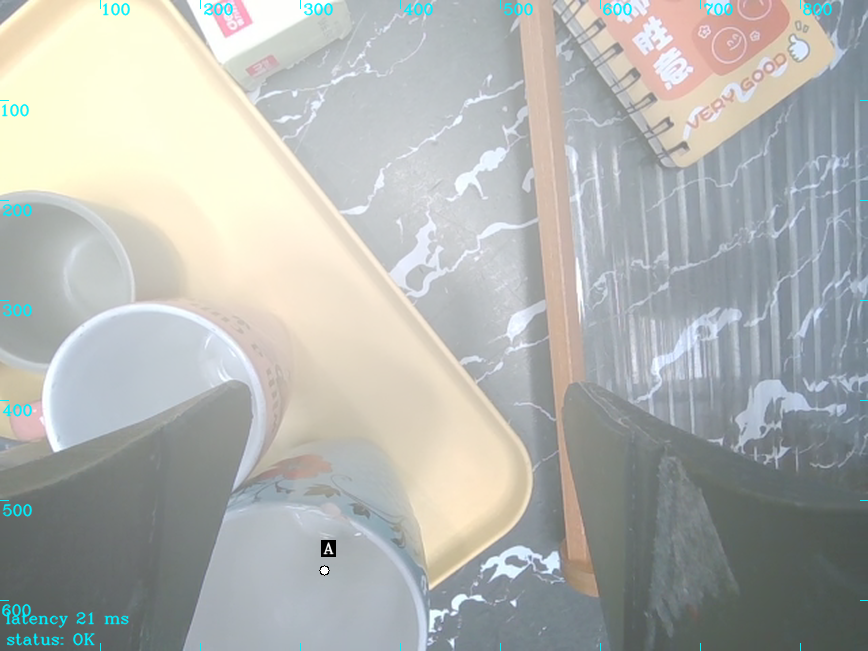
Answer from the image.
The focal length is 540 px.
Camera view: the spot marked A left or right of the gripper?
Left.
